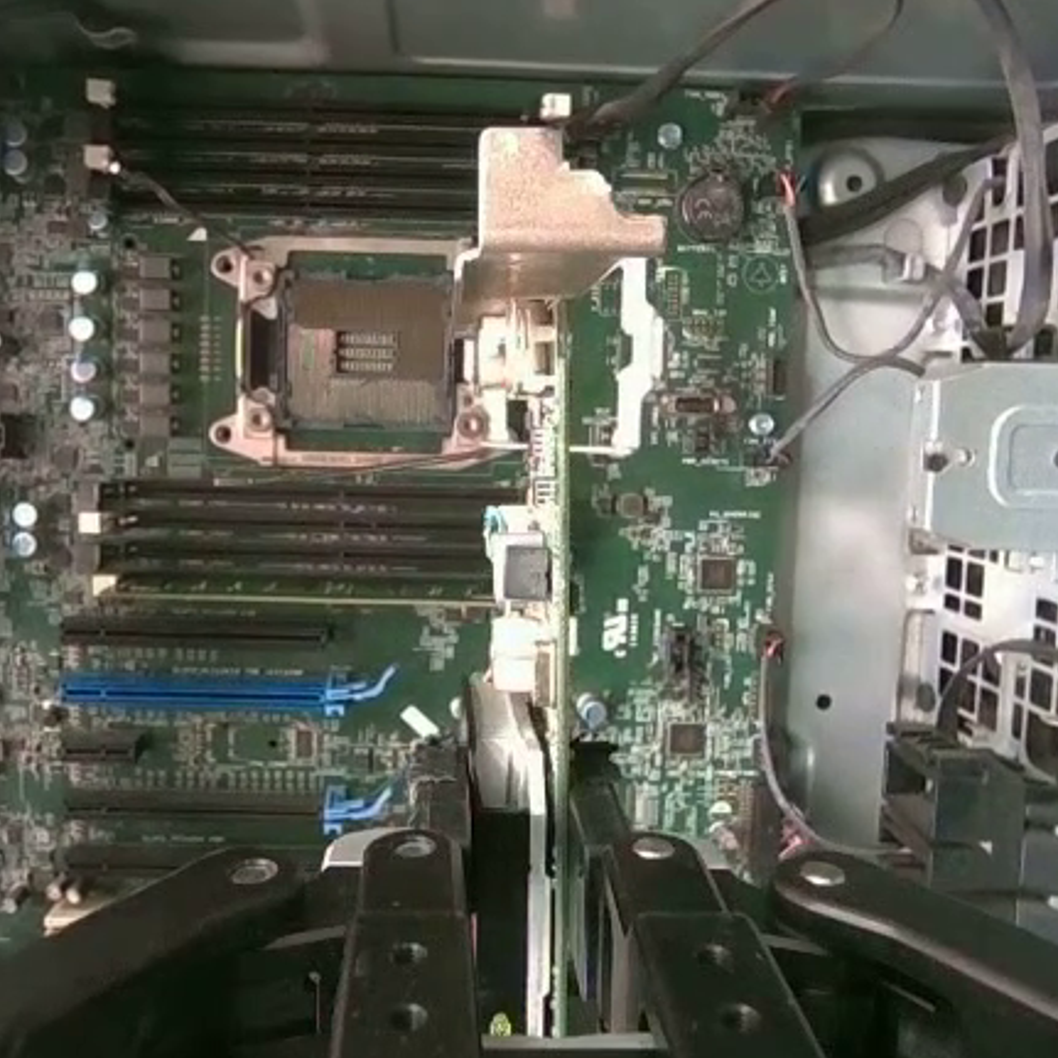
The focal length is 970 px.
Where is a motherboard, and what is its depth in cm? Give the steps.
Pixel: (278, 487)
Edge pixels: (319, 850), (330, 77)
Apparent size = sqrt((330 - 319)^2 + (850 - 77)^2) = 773 px
Real size ≈ 26.3 cm
Depth = focal length * real size / apparent size = 970 * 26.3 / 773 = 33.0 cm
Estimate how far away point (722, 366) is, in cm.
32.8
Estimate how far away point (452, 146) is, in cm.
31.7
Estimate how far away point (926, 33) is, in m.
0.272
